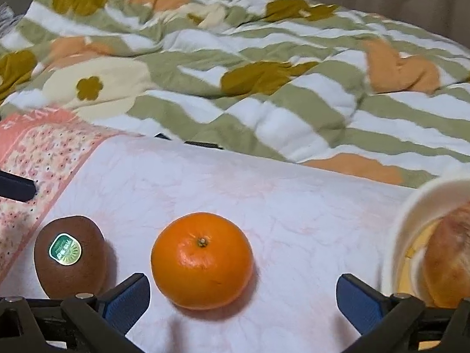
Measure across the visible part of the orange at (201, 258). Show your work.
Actual span ≈ 5.7 cm
Edges: (191, 213), (213, 310)
Apparent span = sqrt((213 - 191)^2 + (310 - 213)^2) = 99 px
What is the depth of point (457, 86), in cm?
66.6
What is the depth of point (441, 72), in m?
0.67
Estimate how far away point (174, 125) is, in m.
0.57
